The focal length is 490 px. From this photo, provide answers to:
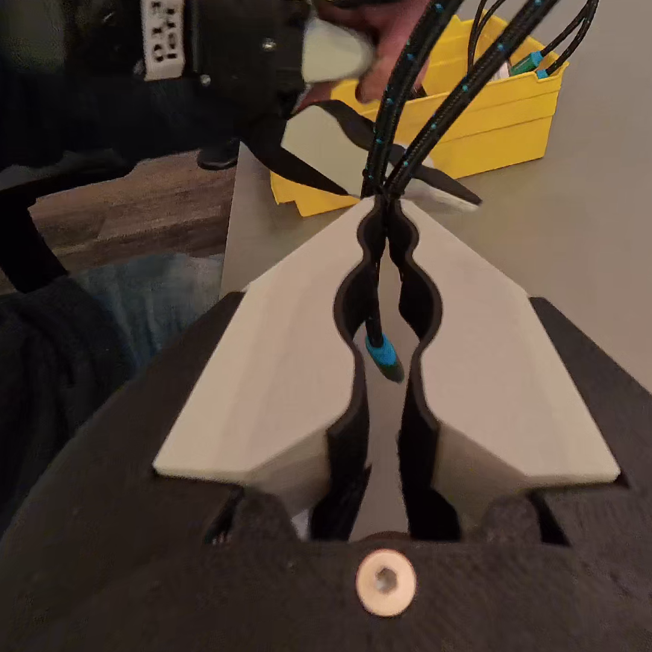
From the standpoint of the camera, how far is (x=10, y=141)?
40.4cm

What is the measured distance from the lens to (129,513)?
6.7cm

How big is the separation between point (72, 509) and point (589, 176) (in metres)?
0.499

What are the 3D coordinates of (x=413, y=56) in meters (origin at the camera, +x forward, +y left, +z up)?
(0.117, -0.024, 0.072)

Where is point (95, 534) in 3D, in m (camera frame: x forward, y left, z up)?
(0.066, 0.026, -0.023)

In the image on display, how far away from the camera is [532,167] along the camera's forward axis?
0.465 meters

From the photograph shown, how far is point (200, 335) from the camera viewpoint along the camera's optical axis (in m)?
0.089

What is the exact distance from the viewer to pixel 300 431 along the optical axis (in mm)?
73

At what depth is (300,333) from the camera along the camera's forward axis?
88 mm

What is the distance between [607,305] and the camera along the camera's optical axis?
338mm

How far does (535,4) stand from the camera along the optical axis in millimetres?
96

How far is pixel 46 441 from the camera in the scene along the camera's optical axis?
1.112 ft

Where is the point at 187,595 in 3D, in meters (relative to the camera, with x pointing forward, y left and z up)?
(0.056, 0.013, -0.026)
